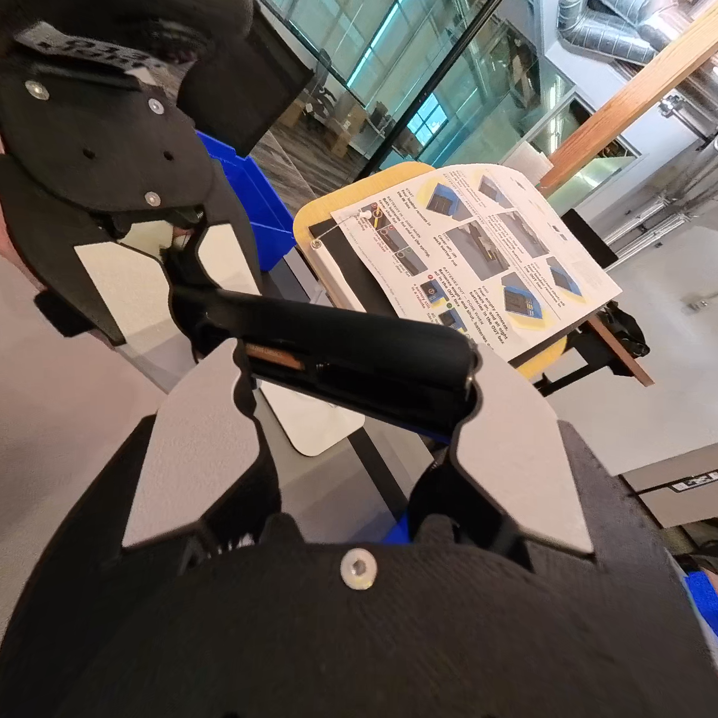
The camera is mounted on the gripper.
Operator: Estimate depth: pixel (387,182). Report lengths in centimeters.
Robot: I'd say 42.7 cm.
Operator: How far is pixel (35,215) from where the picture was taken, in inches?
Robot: Its depth is about 4.3 in.
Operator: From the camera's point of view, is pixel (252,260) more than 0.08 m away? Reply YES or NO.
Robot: YES
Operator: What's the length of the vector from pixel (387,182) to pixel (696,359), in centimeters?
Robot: Around 459.3 cm, point to point.
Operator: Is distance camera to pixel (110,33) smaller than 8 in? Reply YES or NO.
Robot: YES
